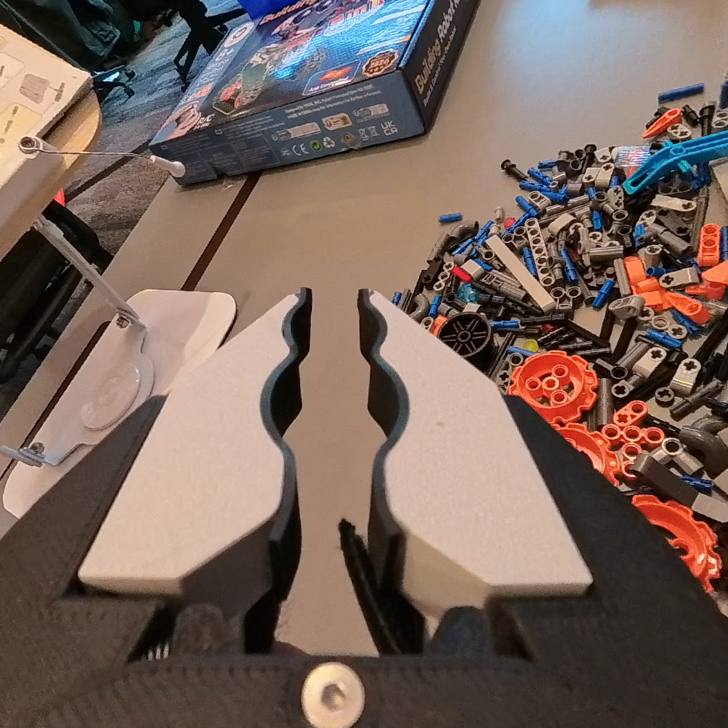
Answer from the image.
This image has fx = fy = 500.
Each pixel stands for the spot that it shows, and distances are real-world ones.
The distance from point (649, 92) to point (250, 293) is 12.4 in.
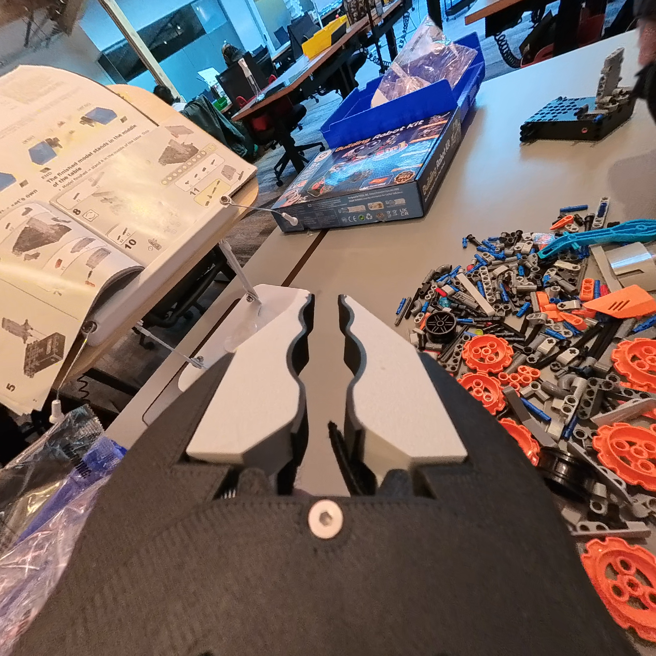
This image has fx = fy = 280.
The distance from point (283, 108) to point (356, 316) is 114.6 in.
